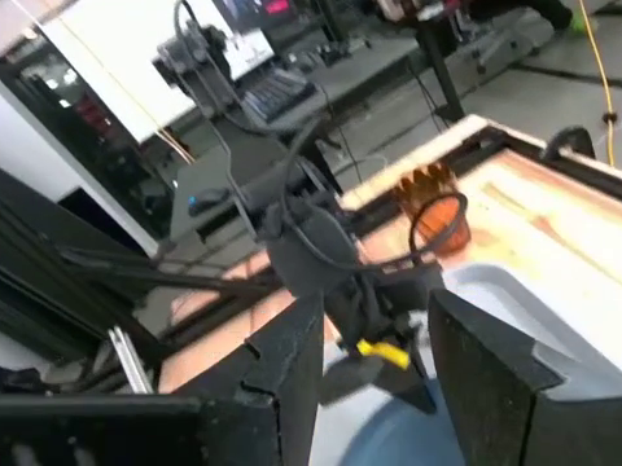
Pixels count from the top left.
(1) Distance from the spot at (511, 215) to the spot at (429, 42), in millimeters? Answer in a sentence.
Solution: A string stretched from the spot at (429, 42) to the spot at (511, 215) would measure 2416 millimeters.
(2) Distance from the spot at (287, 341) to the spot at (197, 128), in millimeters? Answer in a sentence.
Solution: A string stretched from the spot at (197, 128) to the spot at (287, 341) would measure 3460 millimeters.
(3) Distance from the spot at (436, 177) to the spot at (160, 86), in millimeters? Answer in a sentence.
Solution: A string stretched from the spot at (160, 86) to the spot at (436, 177) would measure 3047 millimeters.
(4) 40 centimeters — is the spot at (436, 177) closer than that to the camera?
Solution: nope
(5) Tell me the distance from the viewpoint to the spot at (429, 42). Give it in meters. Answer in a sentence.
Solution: Relative to the camera, the spot at (429, 42) sits at a depth of 2.637 meters.
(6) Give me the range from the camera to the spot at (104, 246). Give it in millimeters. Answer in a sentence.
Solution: The camera is separated from the spot at (104, 246) by 3382 millimeters.
